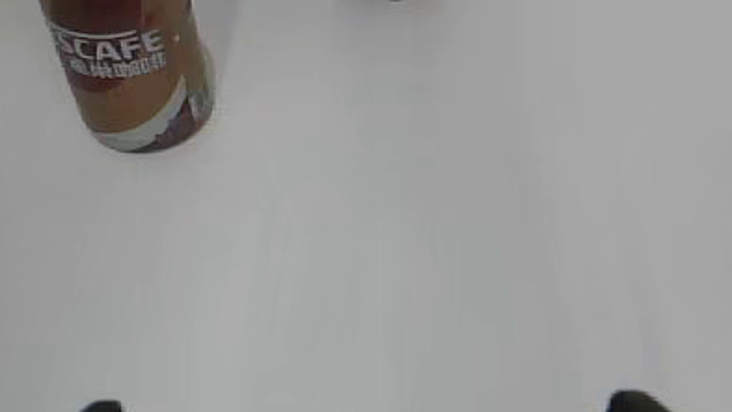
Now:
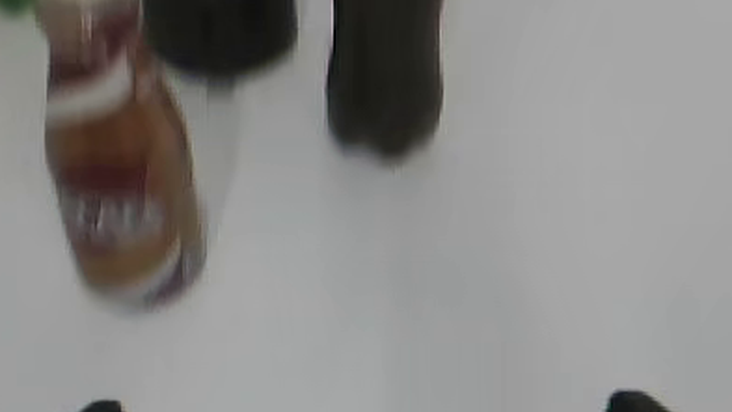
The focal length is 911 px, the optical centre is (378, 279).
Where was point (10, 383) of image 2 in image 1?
[23, 233]
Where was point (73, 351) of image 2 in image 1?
[84, 200]
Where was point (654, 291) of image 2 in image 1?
[680, 104]
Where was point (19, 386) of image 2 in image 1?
[33, 236]
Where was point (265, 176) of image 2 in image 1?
[268, 19]
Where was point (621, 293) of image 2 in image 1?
[645, 109]
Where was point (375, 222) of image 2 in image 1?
[384, 57]
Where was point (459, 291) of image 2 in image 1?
[474, 118]
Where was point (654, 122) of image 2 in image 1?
out of view
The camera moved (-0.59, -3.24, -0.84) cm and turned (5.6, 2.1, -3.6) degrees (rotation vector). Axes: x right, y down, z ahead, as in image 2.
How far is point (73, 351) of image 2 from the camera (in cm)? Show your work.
Same point in image 1: (84, 200)
Lens distortion: small
With the camera's turn undone = (84, 200) rotated by (-5.6, -2.1, 3.6) degrees = (51, 269)
Disparity in y = 269 - 351 = -82 px
Pixels from centre = 269 - 279 = -10 px
Depth = (focal length × move down - pixels from centre × move ahead) / disparity = (911 × (-3.24) - (-10) × (-0.84)) / (-82) = (-2951.64 - 8.4) / (-82) = -2960.04 / (-82) = 36.1 cm
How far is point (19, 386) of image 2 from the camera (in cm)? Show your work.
Same point in image 1: (33, 236)
Lens distortion: small
With the camera's turn undone = (33, 236) rotated by (-5.6, -2.1, 3.6) degrees = (-5, 302)
Disparity in y = 302 - 386 = -84 px
Pixels from centre = 302 - 279 = 23 px
Depth = (focal length × move down - pixels from centre × move ahead) / disparity = (911 × (-3.24) - 23 × (-0.84)) / (-84) = (-2951.64 - (-19.32)) / (-84) = -2932.32 / (-84) = 34.9 cm
